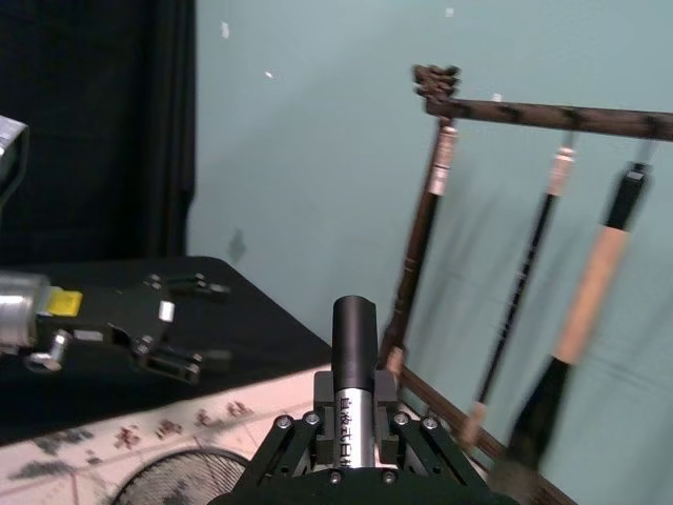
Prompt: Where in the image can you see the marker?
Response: (354,361)

